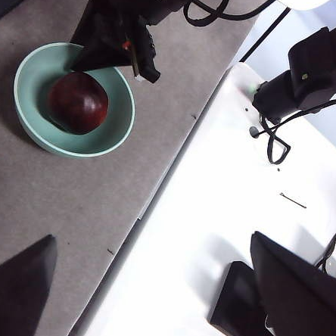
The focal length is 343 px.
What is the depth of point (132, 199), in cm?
39.9
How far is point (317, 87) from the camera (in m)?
0.44
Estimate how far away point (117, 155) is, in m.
0.41
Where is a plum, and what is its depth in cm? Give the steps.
Pixel: (78, 102)
Endpoints: (56, 81), (100, 125)
Size in the image = √((100 − 56)² + (125 − 81)²) = 62 px
Real size ≈ 6.1 cm
Distance from the camera = focal length × real size ÷ size in the image = 343 × 6.1 ÷ 62 = 33.7 cm
